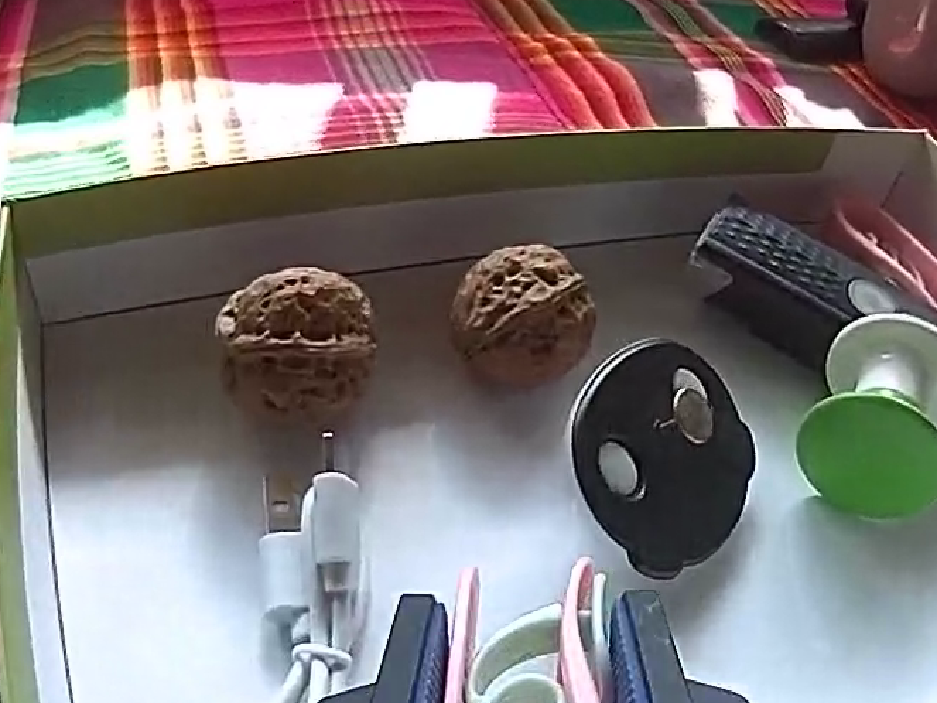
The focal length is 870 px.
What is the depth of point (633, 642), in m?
0.107
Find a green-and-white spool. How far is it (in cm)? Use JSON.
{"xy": [879, 434], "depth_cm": 16.2}
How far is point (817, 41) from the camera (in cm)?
33.2
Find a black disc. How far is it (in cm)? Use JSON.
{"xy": [663, 463], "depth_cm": 15.5}
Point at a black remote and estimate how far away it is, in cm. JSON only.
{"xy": [787, 286], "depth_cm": 18.9}
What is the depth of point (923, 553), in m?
0.177
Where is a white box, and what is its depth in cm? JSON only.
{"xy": [385, 173], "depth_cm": 17.6}
